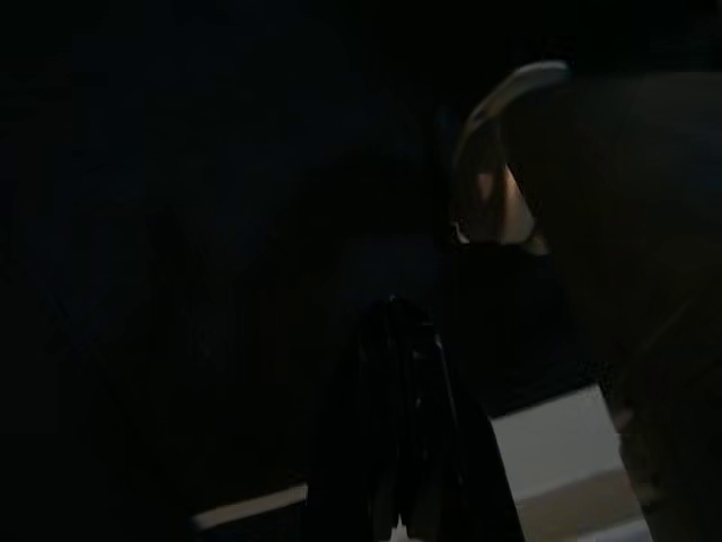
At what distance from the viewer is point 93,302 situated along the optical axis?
52.2 cm

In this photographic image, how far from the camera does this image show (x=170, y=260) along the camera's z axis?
521 millimetres

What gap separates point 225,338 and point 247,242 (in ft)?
0.374

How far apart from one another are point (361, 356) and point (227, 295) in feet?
1.530

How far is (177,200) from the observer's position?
0.517 meters

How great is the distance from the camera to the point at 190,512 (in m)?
0.546

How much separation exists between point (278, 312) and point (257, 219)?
0.352 ft

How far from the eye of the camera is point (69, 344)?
526 mm

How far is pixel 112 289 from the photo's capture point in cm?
52.1

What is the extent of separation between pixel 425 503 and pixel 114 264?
53.9 cm

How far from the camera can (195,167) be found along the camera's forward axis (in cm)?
51.6

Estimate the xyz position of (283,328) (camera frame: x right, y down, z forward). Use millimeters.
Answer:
(-94, 66, 525)

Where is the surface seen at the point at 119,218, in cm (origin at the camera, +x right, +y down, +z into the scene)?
(-28.1, -5.9, 51.7)

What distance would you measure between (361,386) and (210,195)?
1.586ft

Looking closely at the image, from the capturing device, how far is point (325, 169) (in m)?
0.513

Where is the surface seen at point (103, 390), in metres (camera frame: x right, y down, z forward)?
(-0.308, 0.141, 0.532)

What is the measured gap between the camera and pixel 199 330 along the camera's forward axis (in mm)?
526

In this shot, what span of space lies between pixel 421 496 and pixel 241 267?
474 mm
